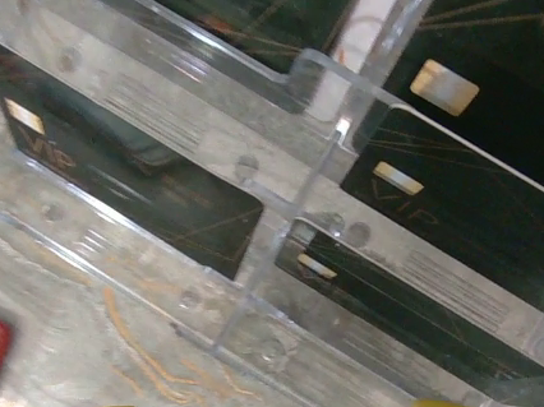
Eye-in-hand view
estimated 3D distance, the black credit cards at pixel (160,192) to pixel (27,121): 46 mm.
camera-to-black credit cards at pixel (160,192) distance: 136 mm.
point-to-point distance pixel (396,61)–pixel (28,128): 109 mm.
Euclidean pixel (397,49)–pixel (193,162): 52 mm.
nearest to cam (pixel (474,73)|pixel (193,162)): Pixel (474,73).
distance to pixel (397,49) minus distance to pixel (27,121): -50 mm.
